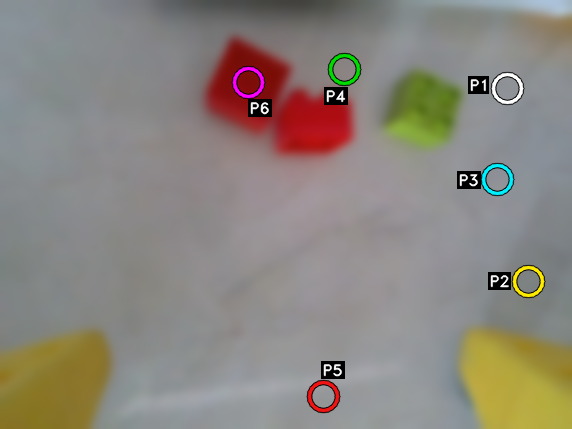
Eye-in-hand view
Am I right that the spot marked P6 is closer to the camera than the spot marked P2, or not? Yep
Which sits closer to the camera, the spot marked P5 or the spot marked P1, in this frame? spot marked P5
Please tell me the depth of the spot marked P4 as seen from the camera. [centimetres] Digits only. 19.9
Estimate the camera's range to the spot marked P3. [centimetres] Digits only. 21.9
